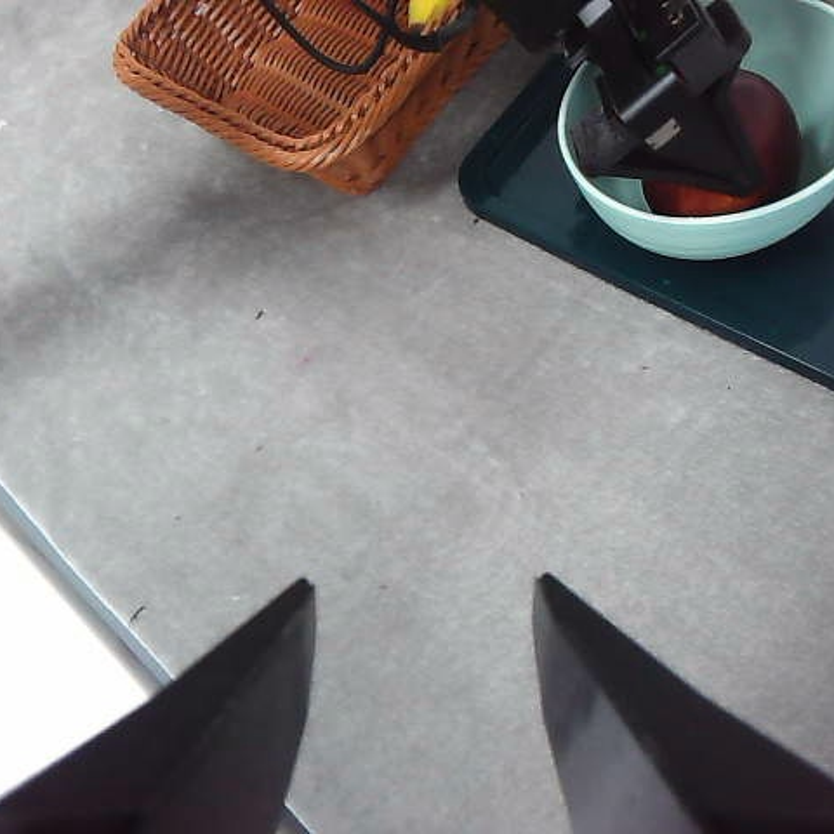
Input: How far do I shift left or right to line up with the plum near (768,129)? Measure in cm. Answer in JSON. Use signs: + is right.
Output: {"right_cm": 13.1}
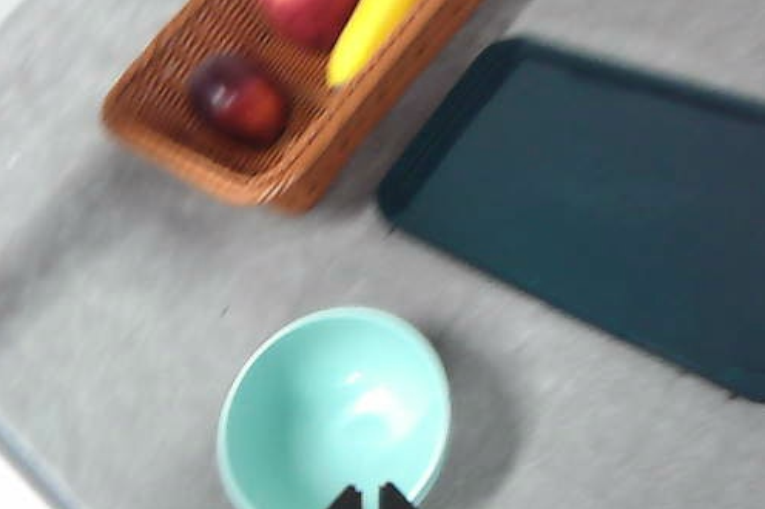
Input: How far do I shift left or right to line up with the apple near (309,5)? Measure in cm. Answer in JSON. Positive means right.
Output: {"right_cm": -4.0}
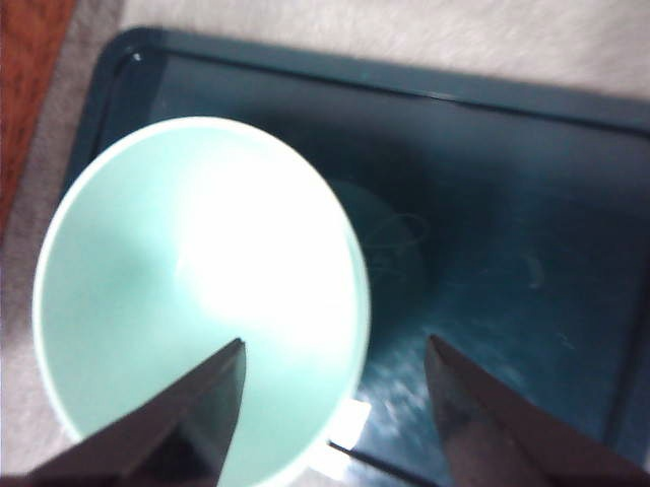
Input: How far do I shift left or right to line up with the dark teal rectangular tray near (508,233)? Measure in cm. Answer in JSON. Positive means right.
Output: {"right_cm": 6.4}
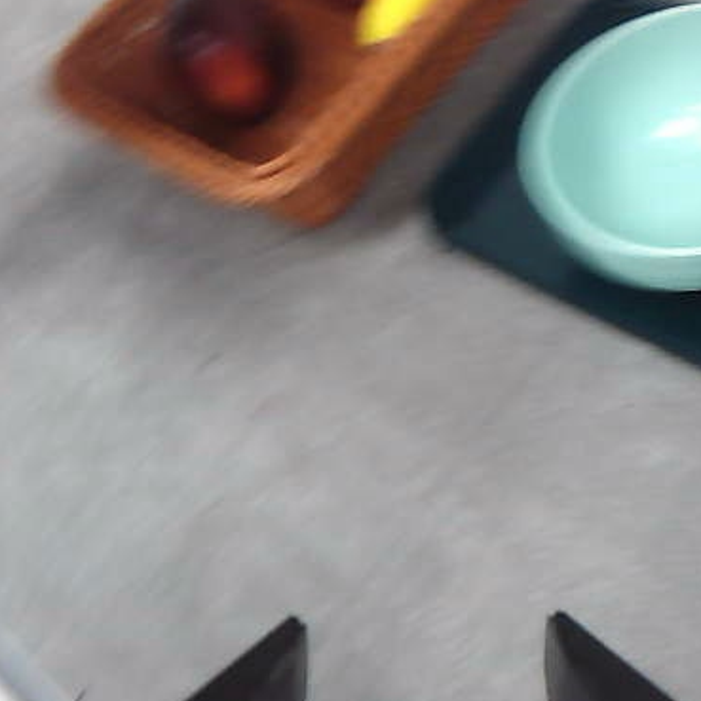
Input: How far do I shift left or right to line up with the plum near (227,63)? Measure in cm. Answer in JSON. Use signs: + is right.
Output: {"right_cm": -9.7}
